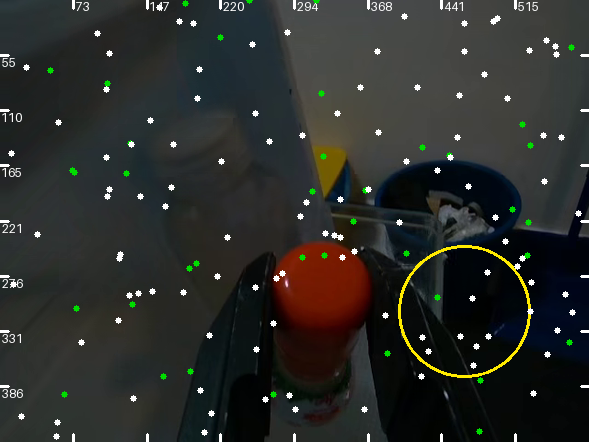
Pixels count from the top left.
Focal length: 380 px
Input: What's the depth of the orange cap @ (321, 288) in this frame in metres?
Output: 0.087
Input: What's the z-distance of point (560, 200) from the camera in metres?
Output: 0.809
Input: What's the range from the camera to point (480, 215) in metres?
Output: 0.856
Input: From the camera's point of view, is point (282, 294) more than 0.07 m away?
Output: Yes.
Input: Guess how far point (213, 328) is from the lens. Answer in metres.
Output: 0.077
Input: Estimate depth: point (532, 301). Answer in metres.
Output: 0.846
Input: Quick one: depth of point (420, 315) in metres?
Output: 0.078
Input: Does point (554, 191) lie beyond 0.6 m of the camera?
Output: Yes.
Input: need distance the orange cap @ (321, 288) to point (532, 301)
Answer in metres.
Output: 0.938
